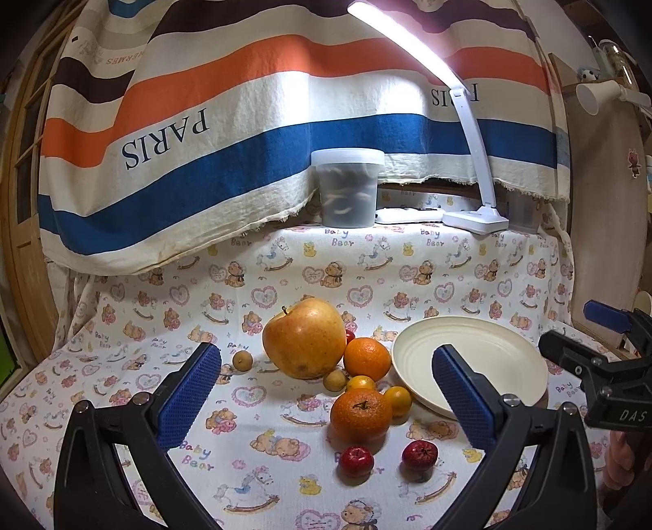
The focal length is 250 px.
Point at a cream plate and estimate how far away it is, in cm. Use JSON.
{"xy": [489, 347], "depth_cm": 27.4}
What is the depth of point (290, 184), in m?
0.298
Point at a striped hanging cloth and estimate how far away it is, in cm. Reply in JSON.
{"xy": [204, 143], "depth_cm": 24.8}
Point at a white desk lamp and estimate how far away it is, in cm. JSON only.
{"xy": [475, 216], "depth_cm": 33.0}
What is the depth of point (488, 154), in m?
0.314
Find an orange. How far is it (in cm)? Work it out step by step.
Position in the image: (367, 359)
Edges: (343, 353), (391, 363)
Size in pixels = √((391 - 343)² + (363 - 353)²) = 49 px
Physical size ≈ 4.9 cm
Depth = focal length · physical size / size in pixels = 250 · 4.9 / 49 = 25.0 cm
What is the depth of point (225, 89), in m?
0.232
